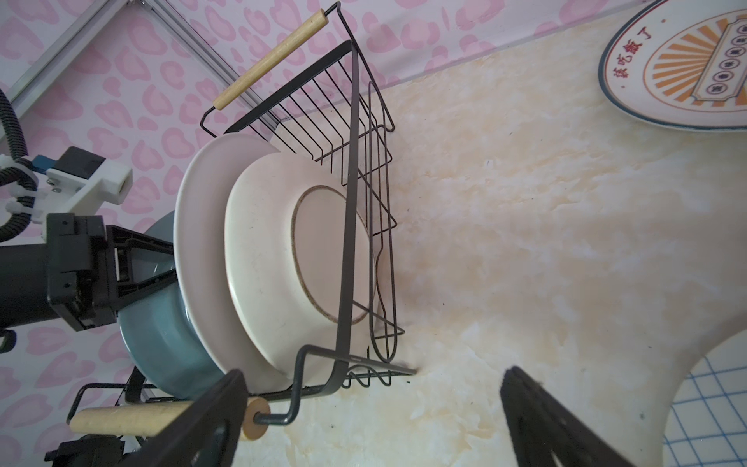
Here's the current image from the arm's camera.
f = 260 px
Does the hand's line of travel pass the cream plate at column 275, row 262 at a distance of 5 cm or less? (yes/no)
no
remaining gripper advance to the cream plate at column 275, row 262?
0.106 m
